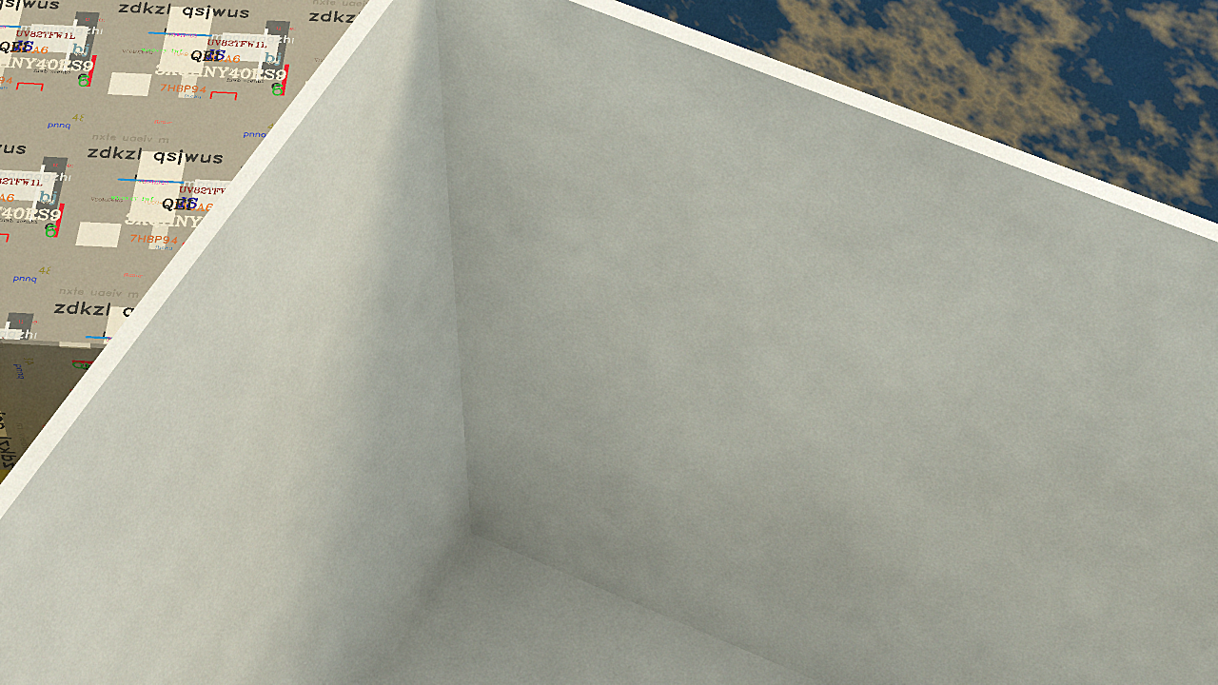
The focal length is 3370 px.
How much distance separates the camera from the point at (256, 295) in m? Reply in plain English. Answer: Somewhere near 0.692 metres.
Is the camera closer to the point at (85, 676) than to the point at (886, 584)? Answer: Yes
How far into the scene is the point at (292, 92), counting from the camera in m? Reply in plain English. Answer: The camera is 0.903 metres from the point at (292, 92).
What distance is the point at (419, 532) from the camera at in m? Reply in plain English. Answer: It's 0.843 metres away.
Please tell me the depth of the point at (51, 226) as seen from the camera. (in m) Reply in plain English. Answer: Around 0.875 metres.
